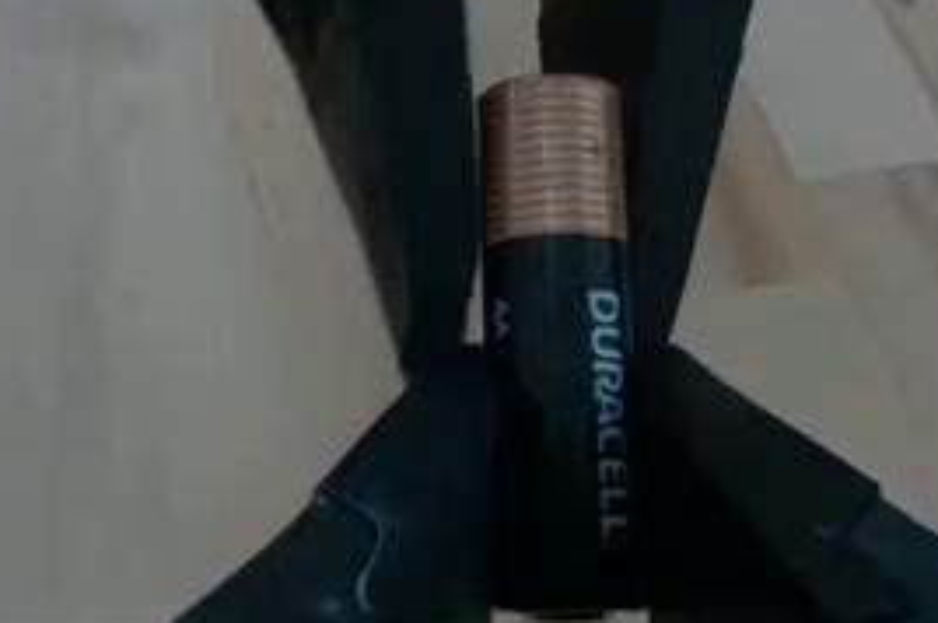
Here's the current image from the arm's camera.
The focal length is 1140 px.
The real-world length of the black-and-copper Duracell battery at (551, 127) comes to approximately 0.05 m.
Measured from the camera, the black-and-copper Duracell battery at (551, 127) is 0.10 m away.
